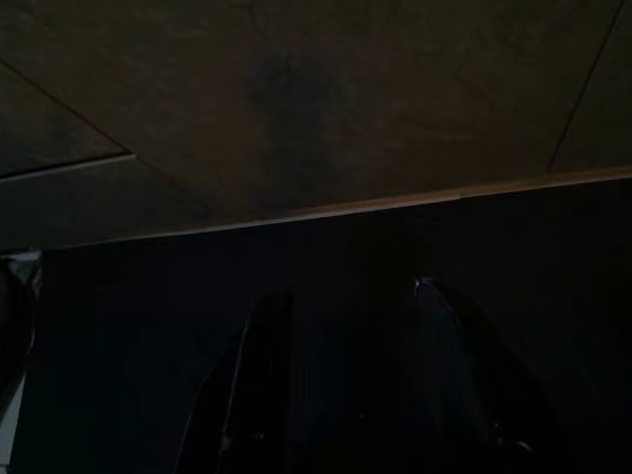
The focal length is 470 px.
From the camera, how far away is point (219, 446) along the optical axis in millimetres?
64

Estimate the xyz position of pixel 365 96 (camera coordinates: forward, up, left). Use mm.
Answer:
(448, 135, -47)

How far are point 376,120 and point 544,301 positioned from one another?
38.6 cm

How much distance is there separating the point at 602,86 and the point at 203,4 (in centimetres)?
36.3

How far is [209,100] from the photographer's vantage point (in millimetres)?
455

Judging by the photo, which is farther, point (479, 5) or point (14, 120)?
point (14, 120)

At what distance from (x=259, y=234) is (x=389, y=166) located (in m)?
0.32

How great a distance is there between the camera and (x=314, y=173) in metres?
0.60

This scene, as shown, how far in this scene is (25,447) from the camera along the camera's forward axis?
0.90 m

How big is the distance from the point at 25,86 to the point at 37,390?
0.71 metres

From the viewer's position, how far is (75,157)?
0.56 meters

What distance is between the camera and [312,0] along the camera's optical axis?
343 mm

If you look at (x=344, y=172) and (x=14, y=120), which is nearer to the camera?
(x=14, y=120)

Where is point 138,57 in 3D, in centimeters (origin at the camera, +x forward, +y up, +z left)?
(39.9, 15.2, 15.1)

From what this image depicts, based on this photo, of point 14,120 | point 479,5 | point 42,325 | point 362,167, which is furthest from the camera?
point 42,325

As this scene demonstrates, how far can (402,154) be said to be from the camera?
55.7cm

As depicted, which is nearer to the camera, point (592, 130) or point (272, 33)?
point (272, 33)

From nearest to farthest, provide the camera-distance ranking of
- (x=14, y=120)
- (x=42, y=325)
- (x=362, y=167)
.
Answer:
(x=14, y=120) → (x=362, y=167) → (x=42, y=325)

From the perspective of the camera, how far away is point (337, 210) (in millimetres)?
770

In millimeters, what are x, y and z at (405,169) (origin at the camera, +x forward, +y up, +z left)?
(593, 85, -114)

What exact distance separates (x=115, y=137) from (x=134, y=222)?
28.6 centimetres

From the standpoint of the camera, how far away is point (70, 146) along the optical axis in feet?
1.75

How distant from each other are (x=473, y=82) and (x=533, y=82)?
0.06m
